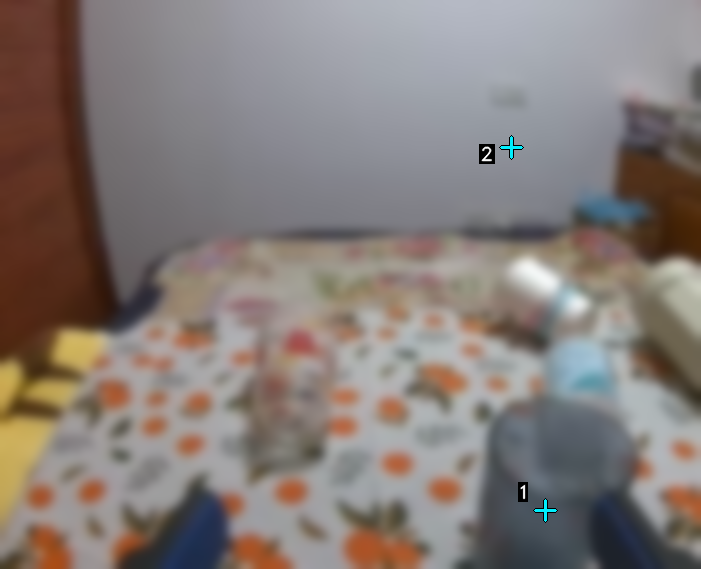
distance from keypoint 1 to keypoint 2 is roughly 2.3 m
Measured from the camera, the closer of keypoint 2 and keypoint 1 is keypoint 1.
